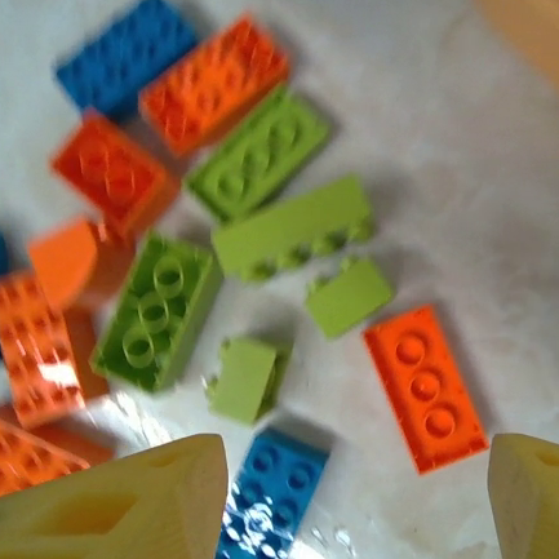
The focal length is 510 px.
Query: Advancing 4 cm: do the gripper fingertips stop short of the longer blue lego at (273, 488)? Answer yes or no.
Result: Yes
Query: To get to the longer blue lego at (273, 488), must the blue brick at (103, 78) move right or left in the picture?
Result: right
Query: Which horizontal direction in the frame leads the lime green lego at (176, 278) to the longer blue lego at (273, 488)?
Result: right
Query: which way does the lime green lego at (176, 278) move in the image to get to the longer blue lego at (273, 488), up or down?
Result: down
